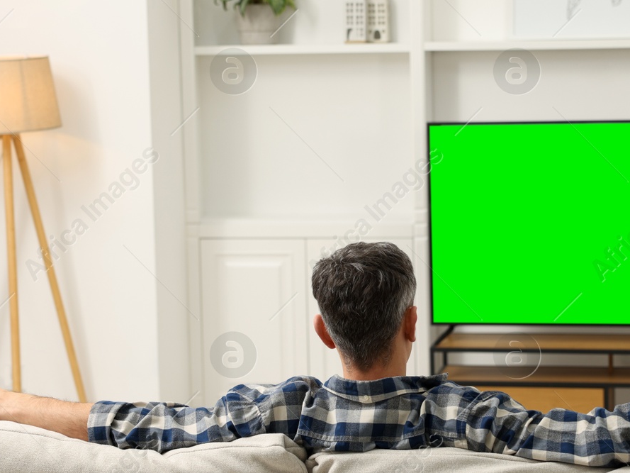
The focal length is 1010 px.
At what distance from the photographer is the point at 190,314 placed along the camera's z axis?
13.1ft

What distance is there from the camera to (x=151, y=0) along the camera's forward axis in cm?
363

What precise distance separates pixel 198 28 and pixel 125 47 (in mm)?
532

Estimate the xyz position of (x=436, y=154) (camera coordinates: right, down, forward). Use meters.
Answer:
(0.44, -0.30, 3.62)

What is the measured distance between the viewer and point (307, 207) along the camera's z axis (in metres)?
4.11

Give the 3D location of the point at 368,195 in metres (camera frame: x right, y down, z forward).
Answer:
(0.21, -0.17, 4.05)

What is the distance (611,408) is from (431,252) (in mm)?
841

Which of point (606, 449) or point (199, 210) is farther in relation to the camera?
point (199, 210)

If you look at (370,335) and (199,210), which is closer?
(370,335)

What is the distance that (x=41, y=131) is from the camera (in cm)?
370

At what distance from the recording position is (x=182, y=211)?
3.99m

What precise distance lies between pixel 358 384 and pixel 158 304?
229 cm

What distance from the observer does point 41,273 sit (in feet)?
12.5

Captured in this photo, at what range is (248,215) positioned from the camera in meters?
4.13

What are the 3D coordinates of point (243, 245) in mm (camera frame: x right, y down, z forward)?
(-278, 33, 3950)

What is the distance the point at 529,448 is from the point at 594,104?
263cm

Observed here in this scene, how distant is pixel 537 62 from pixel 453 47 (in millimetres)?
352

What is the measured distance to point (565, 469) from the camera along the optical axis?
4.48 ft

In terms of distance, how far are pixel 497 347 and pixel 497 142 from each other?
74 cm

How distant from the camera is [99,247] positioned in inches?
147

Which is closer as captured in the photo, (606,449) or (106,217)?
(606,449)
